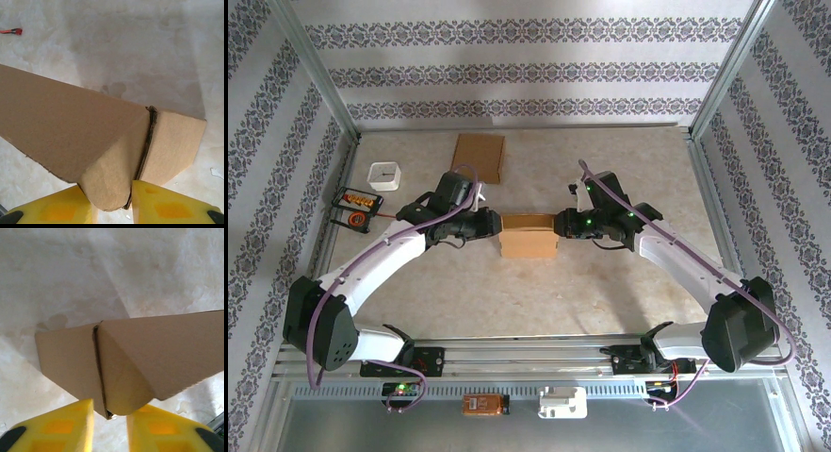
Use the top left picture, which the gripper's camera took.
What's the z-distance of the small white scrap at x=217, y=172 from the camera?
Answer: Approx. 0.209 m
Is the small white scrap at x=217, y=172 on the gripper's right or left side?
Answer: Right
